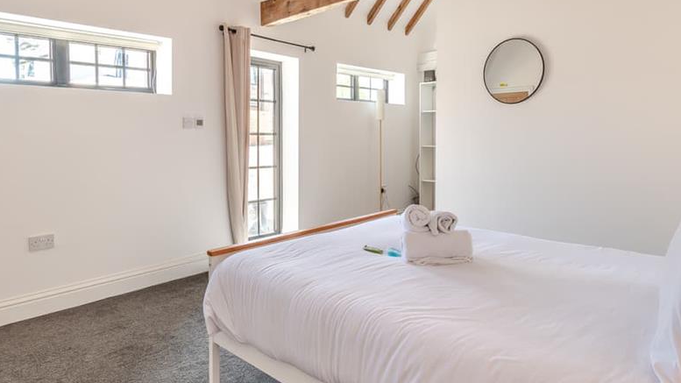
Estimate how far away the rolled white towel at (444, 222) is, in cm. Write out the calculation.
Endpoints: (429, 222), (457, 222)
Physical size ~ 12.5 cm
Apparent size = 457 - 429 = 28 px
Focal length ~ 430 px
Distance from the camera = focal length * physical size / apparent size = 430 * 12.5 / 28 = 192.0 cm
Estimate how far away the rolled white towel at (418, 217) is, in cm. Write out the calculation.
Endpoints: (402, 217), (431, 217)
Physical size ~ 12.7 cm
Apparent size = 431 - 402 = 29 px
Distance from the camera = focal length * physical size / apparent size = 430 * 12.7 / 29 = 188.3 cm
